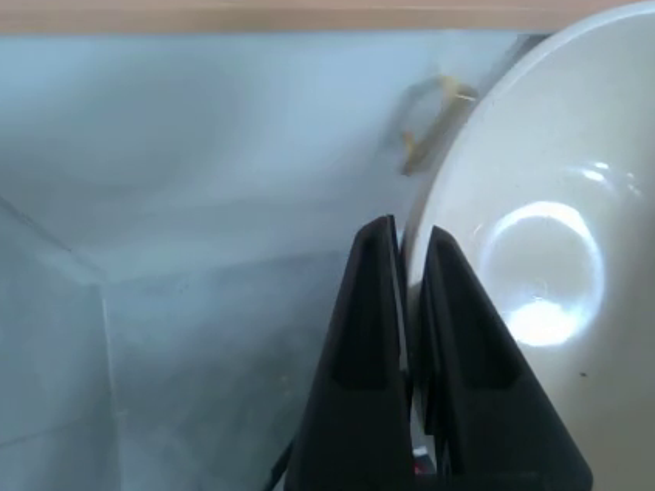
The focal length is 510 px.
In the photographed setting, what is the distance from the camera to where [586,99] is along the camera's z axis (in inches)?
5.44

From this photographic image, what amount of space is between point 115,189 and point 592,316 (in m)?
0.336

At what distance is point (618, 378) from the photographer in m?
0.158

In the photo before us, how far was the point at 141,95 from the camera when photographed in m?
0.254

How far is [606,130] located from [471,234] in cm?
5.2

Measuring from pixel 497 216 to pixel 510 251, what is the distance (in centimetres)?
1.3

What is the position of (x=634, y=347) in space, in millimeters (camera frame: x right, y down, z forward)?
(103, 34, 159)

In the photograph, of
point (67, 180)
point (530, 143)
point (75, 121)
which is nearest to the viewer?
point (530, 143)

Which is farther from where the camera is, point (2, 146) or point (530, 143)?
point (2, 146)

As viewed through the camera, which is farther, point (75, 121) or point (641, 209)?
point (75, 121)

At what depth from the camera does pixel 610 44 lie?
0.118 m

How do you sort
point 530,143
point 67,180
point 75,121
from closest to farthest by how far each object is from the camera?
point 530,143 → point 75,121 → point 67,180

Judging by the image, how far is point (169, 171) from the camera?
14.41 inches

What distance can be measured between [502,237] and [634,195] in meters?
0.047

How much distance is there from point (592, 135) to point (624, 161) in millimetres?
17

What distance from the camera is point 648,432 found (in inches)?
5.80

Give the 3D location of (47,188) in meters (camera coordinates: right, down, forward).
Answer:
(-0.190, -0.039, 0.357)

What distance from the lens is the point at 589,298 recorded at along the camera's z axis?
0.165 metres

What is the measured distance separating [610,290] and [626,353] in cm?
2.2

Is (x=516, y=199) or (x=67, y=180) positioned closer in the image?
(x=516, y=199)

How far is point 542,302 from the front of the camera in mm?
162

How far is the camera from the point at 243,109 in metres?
0.290

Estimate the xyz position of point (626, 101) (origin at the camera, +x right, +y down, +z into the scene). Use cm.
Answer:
(8.6, -4.2, 14.0)
